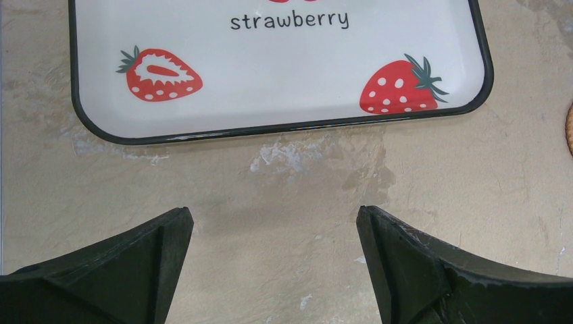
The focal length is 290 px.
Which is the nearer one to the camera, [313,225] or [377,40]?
[313,225]

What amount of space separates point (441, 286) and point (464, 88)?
0.824 feet

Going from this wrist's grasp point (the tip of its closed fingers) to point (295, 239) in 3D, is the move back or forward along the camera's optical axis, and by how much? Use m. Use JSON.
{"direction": "forward", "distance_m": 0.089}

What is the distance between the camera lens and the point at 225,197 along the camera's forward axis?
235mm

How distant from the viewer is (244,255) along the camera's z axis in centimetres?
23.1

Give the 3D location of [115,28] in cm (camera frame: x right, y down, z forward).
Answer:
(-14.6, -11.4, 23.9)

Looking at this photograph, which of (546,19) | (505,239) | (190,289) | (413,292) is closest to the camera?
(413,292)

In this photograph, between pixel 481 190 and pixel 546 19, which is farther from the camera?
pixel 546 19

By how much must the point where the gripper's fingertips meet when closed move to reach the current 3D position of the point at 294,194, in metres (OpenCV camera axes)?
(0.011, -0.001, 0.094)

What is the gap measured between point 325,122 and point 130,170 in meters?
0.16

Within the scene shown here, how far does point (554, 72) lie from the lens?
0.956 ft

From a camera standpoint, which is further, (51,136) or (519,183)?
(519,183)

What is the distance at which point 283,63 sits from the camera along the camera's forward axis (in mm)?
254

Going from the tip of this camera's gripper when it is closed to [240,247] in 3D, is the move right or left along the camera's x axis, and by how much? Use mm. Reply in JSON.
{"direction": "left", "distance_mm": 32}

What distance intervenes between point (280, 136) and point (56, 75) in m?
0.19

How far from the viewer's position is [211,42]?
24.8 cm

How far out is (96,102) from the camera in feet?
0.73

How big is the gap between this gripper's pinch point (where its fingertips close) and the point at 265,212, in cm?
9.1

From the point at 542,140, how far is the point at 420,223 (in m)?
0.15

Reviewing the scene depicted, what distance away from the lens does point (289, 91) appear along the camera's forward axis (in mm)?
250

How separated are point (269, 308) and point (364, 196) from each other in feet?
0.39

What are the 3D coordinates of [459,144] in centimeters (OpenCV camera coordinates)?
(15.6, -1.9, 26.7)

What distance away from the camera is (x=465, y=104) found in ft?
0.84

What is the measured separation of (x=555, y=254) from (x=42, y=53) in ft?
1.57

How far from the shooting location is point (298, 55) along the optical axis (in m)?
0.26

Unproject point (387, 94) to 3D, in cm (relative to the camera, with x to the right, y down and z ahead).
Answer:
(8.7, -6.4, 26.1)

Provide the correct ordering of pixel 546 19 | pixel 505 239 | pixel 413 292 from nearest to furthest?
1. pixel 413 292
2. pixel 505 239
3. pixel 546 19
